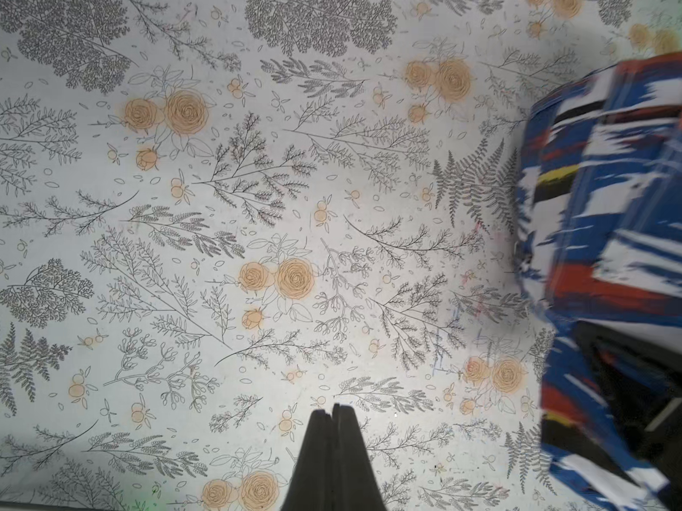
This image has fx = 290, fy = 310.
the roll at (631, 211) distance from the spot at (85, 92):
453 mm
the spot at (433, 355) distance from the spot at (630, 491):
158 mm
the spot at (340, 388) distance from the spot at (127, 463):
213 mm
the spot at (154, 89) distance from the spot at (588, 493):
475 mm
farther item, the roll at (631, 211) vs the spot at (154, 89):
the spot at (154, 89)
